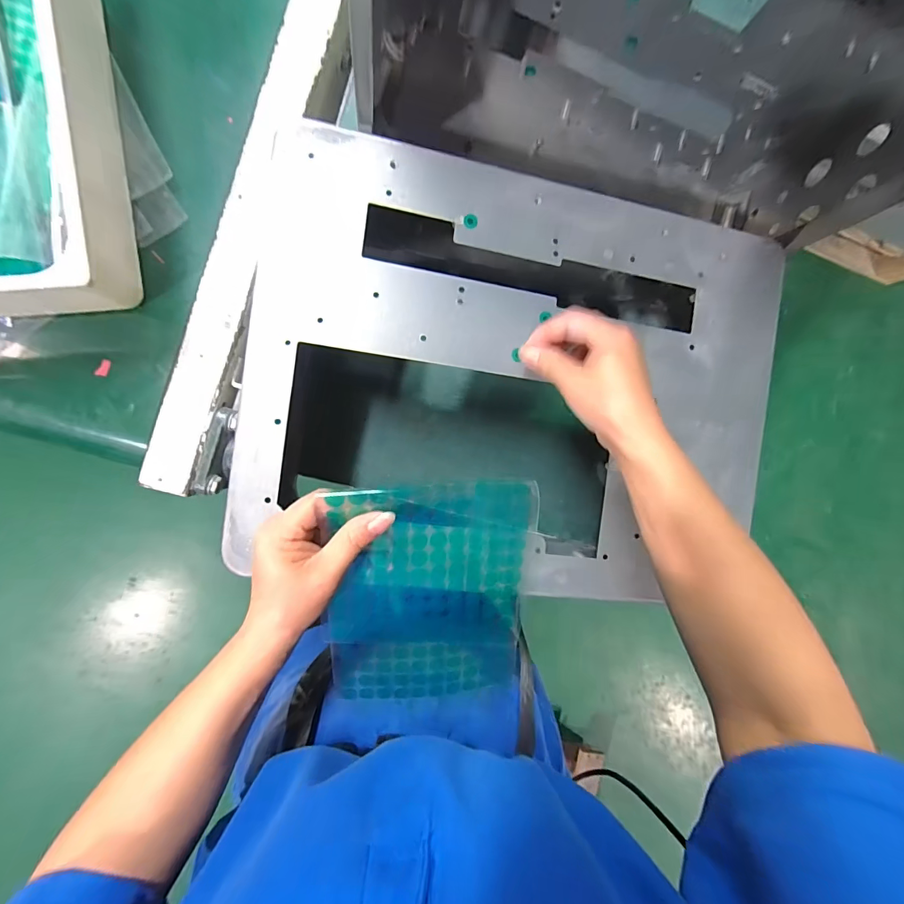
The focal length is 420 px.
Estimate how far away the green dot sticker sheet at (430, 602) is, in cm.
28.9
